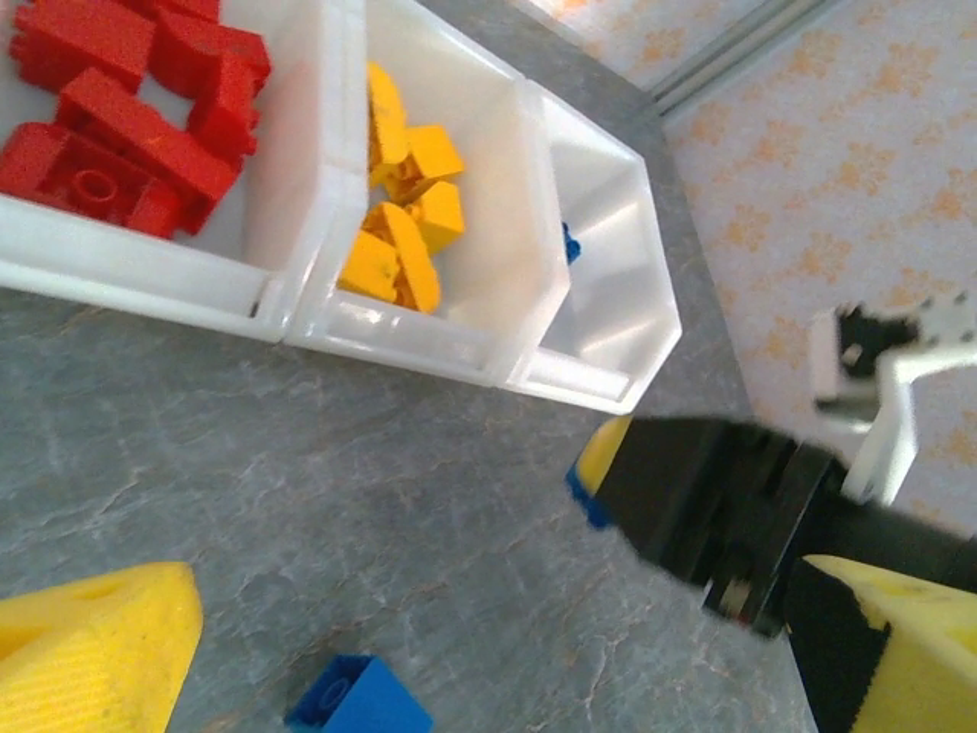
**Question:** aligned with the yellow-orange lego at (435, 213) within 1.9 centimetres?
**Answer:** no

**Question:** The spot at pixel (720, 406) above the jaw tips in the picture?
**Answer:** yes

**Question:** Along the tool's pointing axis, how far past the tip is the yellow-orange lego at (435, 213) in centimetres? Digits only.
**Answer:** 26.5

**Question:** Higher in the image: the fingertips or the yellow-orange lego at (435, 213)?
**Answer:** the yellow-orange lego at (435, 213)

